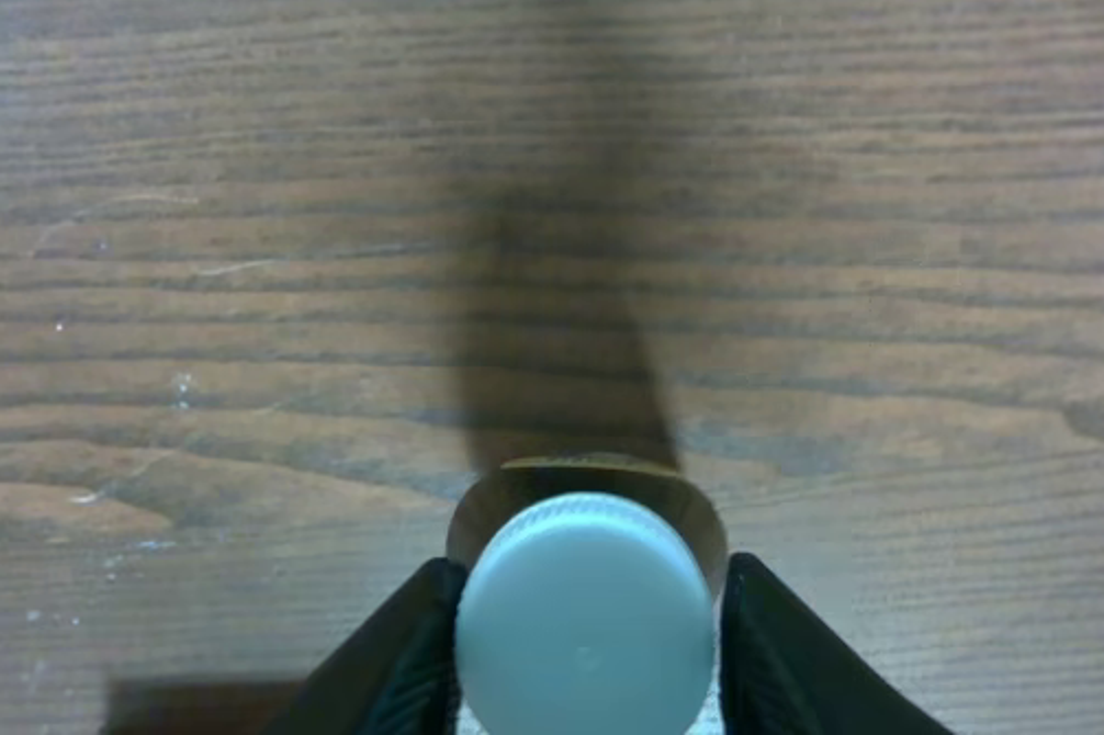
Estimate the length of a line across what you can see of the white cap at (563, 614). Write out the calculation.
Actual size ≈ 2.8 cm
Edge pixels: (459, 614), (712, 614)
Size in pixels = 712 - 459 = 253 px
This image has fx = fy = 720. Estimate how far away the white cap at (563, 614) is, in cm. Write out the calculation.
Distance from the camera = focal length * actual size / size in pixels = 720 * 2.8 / 253 = 8.0 cm
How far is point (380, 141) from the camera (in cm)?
20.0
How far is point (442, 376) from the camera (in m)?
0.192
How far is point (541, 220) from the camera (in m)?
0.197
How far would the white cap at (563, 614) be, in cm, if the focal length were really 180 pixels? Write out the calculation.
Distance from the camera = focal length * actual size / size in pixels = 180 * 2.8 / 253 = 2.0 cm
